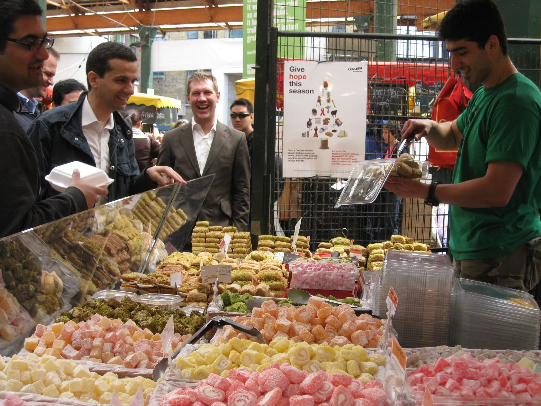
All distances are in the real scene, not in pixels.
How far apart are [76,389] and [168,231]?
1705mm

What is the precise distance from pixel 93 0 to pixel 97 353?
12.0m

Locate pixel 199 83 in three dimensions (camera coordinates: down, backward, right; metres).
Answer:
(-1.07, -4.18, -0.64)

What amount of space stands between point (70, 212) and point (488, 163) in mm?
1878

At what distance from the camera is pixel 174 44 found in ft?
45.4

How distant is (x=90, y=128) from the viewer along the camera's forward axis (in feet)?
9.77

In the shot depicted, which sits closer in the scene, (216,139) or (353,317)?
(353,317)

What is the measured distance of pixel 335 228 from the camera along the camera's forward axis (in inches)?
169

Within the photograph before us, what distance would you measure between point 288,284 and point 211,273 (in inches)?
26.4

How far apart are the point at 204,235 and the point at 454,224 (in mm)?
1997

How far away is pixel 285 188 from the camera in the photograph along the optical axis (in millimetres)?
4129

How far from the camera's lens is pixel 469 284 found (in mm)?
1942

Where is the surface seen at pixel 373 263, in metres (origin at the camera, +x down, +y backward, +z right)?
(0.45, -3.45, 0.76)

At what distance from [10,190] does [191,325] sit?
908 mm

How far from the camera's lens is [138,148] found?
5434 mm

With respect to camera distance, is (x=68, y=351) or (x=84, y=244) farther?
(x=84, y=244)

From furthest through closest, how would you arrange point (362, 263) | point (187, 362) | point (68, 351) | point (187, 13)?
point (187, 13)
point (362, 263)
point (68, 351)
point (187, 362)

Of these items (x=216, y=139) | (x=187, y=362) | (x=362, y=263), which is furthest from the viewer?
(x=216, y=139)

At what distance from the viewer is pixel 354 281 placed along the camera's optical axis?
2.70 m

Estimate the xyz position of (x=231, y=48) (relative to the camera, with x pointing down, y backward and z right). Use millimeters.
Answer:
(-4622, -13969, -1167)

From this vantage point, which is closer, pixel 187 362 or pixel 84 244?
pixel 187 362

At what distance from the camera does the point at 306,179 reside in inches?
162

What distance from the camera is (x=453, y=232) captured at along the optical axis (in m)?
2.44
